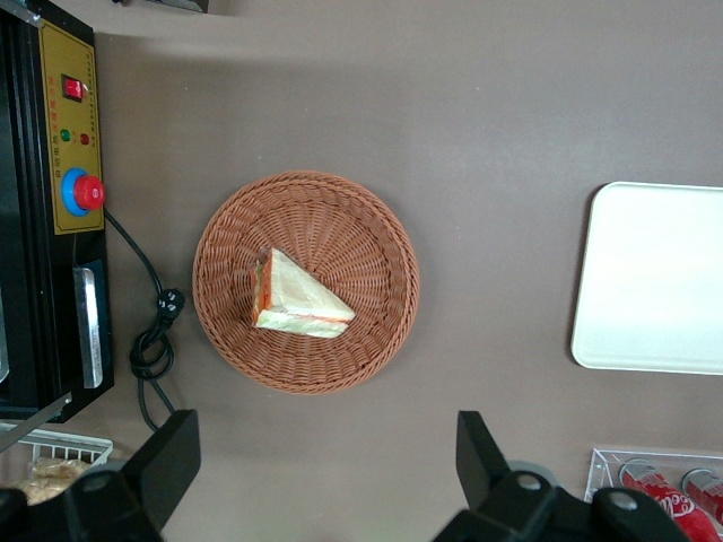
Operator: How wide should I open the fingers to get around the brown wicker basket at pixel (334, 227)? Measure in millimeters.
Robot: 288 mm.
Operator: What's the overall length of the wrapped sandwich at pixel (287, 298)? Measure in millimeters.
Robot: 129 mm.
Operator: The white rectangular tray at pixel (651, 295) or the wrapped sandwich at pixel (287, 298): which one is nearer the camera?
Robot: The wrapped sandwich.
